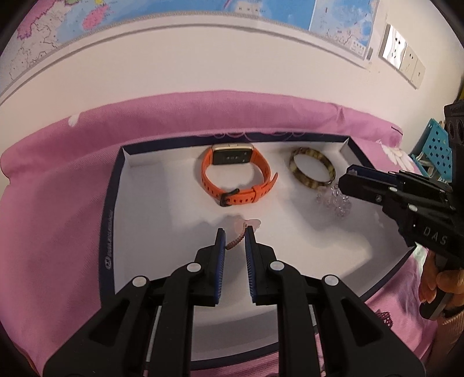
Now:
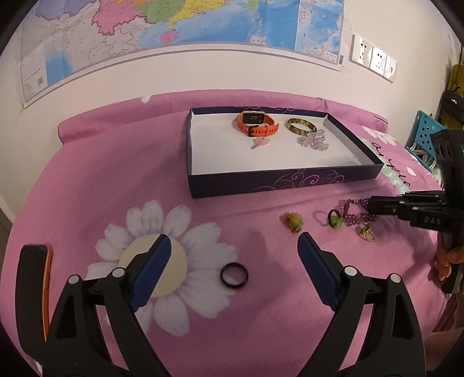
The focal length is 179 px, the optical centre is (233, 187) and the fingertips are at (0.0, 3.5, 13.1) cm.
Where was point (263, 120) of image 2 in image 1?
[249, 159]
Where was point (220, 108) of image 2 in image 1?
[174, 141]
